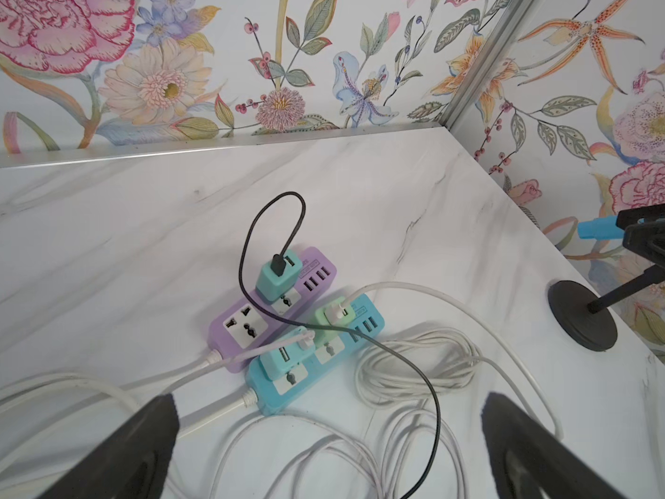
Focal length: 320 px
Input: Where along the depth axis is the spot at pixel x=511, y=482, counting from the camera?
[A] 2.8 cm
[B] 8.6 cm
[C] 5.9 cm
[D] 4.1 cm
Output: [B]
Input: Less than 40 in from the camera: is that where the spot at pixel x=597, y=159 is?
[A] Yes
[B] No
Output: [A]
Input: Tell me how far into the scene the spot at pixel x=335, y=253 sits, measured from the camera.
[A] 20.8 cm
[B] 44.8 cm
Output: [B]
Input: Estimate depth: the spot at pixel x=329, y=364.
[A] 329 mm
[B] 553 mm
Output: [A]
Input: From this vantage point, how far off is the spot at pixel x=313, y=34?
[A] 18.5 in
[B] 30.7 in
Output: [A]
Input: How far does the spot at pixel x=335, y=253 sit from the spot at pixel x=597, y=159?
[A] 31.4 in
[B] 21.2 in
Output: [B]
